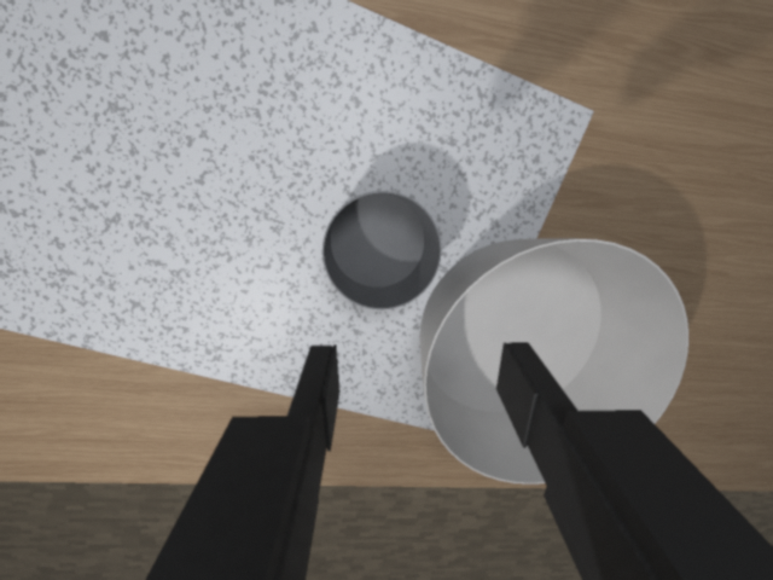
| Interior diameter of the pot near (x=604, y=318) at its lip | 21 centimetres |
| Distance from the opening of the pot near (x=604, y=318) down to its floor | 8 centimetres |
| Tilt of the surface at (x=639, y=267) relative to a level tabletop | 83° |
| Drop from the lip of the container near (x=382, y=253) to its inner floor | 6 centimetres |
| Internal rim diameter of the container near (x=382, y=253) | 9 centimetres |
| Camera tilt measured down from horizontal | 73° |
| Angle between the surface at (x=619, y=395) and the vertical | 8° |
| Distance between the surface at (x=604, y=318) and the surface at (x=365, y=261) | 25 centimetres |
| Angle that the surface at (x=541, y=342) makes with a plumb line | 90° |
